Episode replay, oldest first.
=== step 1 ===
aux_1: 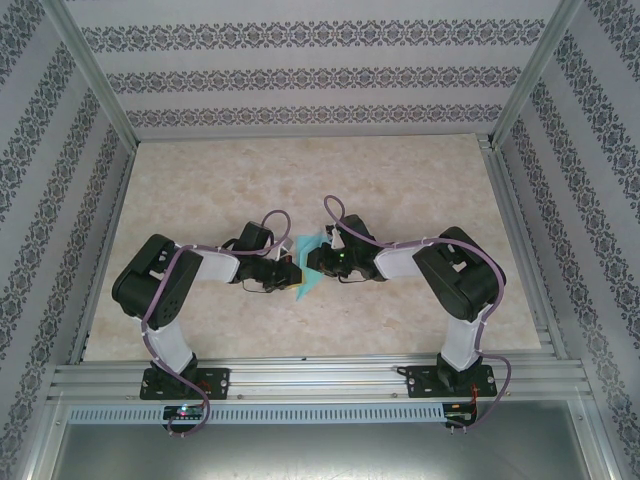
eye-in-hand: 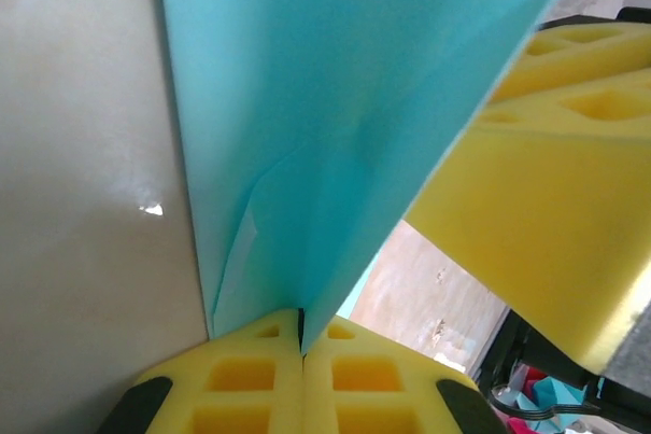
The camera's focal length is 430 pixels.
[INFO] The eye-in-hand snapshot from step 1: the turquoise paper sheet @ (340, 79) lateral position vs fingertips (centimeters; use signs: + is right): +0.5
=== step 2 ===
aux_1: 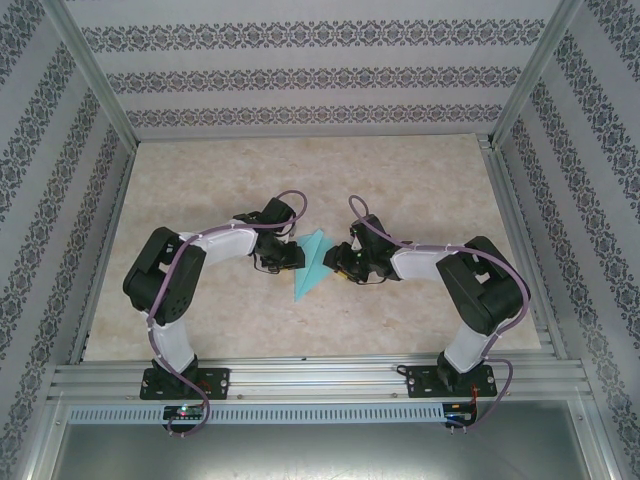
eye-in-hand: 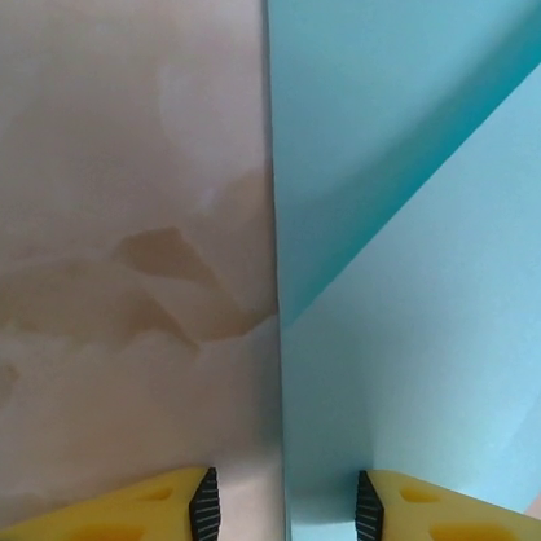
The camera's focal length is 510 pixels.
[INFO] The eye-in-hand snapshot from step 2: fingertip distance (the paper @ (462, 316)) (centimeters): 4.8
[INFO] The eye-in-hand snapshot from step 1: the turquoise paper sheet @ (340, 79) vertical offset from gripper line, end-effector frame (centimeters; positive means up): +5.8
